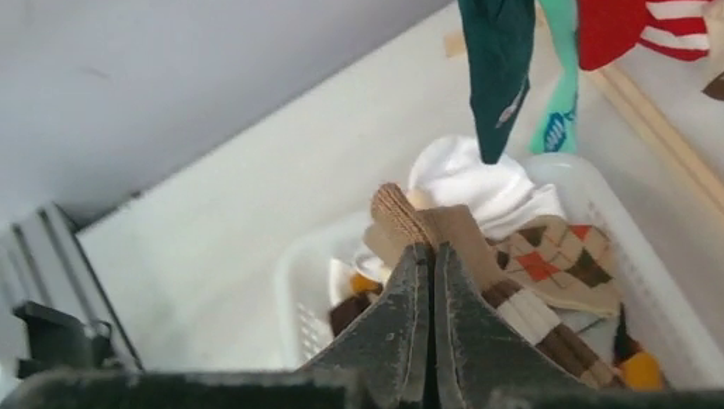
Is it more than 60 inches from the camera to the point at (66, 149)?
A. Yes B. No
B
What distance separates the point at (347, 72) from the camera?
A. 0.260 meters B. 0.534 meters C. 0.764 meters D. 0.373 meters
C
